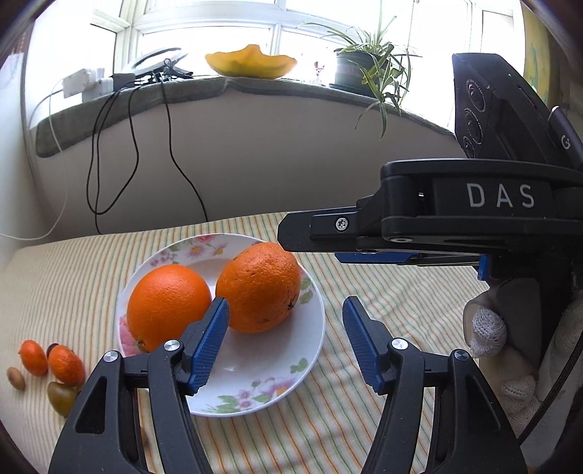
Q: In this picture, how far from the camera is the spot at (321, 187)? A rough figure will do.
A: 0.49 m
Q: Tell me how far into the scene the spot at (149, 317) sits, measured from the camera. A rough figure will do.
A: 0.12 m
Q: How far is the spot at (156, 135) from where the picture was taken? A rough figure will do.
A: 0.30 m
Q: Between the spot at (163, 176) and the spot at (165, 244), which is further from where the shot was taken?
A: The spot at (163, 176)
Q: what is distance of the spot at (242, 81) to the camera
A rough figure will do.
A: 0.30 m
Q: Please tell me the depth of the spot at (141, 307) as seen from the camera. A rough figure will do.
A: 0.12 m
